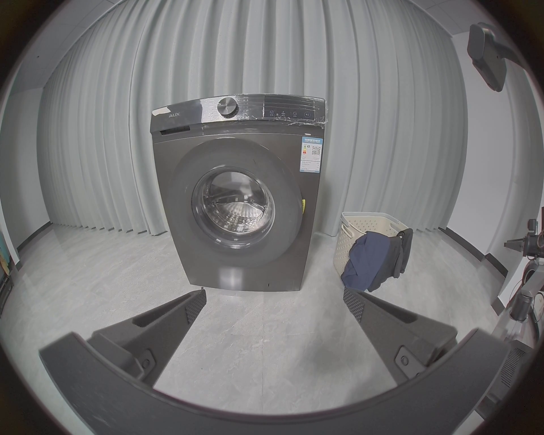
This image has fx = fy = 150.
Input: What's the camera depth reading for pixel (332,275)? Measure in m. Reply in plain English.
Output: I'd say 0.822 meters.
Input: I want to know how far the basket near (362,223) is from the camera. Measure in m. Reply in plain English.
Output: 0.854 meters, roughly.
Input: how much behind pixel (374,243) is pixel (320,298)
Measure in m. Reply in plain English.
Output: About 0.096 meters.
Input: What is the depth value of pixel (335,177)? Measure in m. Reply in plain English.
Output: Approximately 1.027 meters.
Input: I'd like the distance from the camera to pixel (169,222). Measure in m. Reply in plain English.
Output: Depth: 0.537 meters.
Input: If you measured straight from pixel (238,274) to the basket near (362,223) with a ruler, what would you get? Measure in m. Reply in plain English.
Output: 0.795 meters
Input: For pixel (238,274) and pixel (192,228), whose distance to the camera is larger? Reply in plain English.
Output: Pixel (238,274) lies farther out.
